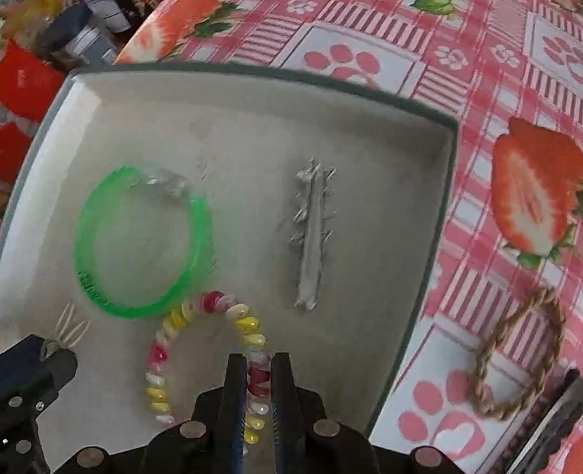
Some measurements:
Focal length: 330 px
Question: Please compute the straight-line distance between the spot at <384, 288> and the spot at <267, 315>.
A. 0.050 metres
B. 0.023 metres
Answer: A

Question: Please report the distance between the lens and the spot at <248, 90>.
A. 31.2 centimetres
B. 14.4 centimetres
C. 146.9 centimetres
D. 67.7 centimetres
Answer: B

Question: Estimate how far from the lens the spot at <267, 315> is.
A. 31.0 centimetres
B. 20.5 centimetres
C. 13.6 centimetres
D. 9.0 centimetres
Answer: C

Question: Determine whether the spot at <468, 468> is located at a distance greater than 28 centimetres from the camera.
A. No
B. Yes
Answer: A

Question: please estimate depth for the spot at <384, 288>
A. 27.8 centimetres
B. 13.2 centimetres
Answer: B

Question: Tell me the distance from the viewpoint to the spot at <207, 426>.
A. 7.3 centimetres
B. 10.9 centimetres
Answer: A

